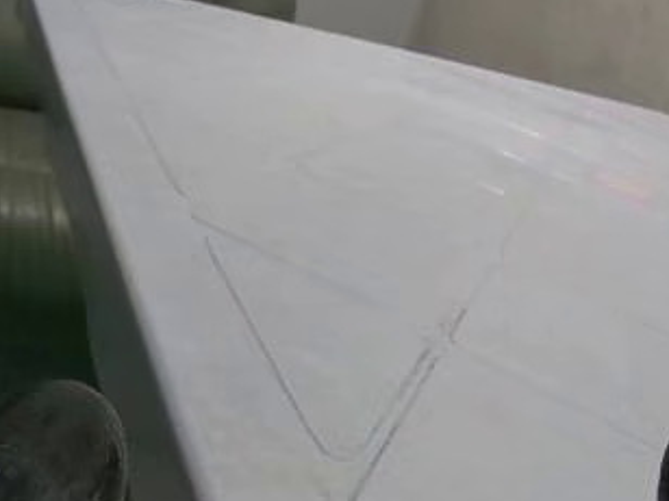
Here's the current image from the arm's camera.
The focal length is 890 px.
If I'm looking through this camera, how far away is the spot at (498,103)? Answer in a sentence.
The spot at (498,103) has a depth from the camera of 81.2 centimetres.
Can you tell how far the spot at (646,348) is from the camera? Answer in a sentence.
Measured from the camera, the spot at (646,348) is 36.0 centimetres away.
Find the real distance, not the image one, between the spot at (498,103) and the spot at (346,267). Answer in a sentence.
distance from the spot at (498,103) to the spot at (346,267) is roughly 50.2 centimetres
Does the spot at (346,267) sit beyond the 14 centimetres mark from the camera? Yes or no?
yes
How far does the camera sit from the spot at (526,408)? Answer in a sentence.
Along the camera's viewing axis, the spot at (526,408) is 28.0 centimetres out.
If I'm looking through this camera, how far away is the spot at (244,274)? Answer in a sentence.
The z-distance from the camera to the spot at (244,274) is 31.5 centimetres.
